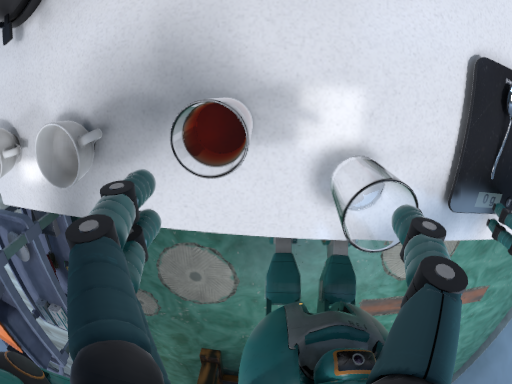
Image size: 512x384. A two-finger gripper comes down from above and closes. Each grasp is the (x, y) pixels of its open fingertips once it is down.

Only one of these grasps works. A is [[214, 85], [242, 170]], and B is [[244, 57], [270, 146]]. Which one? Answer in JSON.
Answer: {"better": "A", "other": "slips"}

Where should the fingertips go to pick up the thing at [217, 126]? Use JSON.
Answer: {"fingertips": [[191, 97], [249, 159]]}

